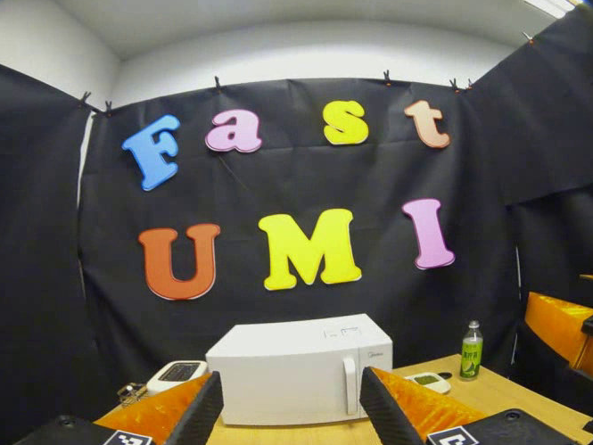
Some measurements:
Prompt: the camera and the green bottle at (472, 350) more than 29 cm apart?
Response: Yep.

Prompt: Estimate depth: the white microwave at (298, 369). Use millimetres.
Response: Approximately 518 mm.

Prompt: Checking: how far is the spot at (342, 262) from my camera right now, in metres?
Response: Approximately 1.010 m.

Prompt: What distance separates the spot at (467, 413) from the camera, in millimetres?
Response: Approximately 67 mm.

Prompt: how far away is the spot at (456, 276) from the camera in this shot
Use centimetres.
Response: Approximately 98.9 cm.

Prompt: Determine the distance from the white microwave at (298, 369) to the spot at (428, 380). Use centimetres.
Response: Approximately 45.8 cm.

